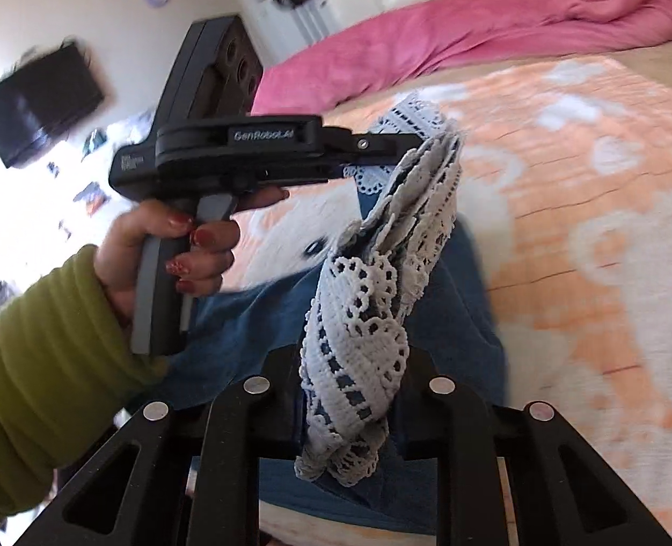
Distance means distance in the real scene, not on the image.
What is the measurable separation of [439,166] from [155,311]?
16.7 cm

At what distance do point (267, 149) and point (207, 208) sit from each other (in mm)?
65

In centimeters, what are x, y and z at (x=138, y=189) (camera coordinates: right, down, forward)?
(-10.4, -4.2, 14.7)

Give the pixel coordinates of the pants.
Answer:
(453, 310)

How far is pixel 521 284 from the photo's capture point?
0.672 ft

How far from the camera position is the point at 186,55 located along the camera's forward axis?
0.457 ft

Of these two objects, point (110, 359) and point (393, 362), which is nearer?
point (393, 362)

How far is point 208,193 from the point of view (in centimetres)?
17.0

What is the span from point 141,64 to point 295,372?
253.8 centimetres

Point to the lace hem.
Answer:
[421,203]

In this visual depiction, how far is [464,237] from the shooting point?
0.256 metres

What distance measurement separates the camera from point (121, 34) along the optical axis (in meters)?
1.477

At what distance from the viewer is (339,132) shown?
0.479ft

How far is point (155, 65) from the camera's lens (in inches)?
69.88

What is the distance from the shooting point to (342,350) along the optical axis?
0.075 meters

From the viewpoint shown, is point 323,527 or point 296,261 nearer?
point 323,527

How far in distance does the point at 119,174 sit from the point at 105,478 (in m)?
0.145

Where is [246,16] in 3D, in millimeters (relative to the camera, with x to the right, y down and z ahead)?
(-977, -2655, 2615)

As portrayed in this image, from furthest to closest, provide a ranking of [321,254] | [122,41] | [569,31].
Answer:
[122,41] → [569,31] → [321,254]
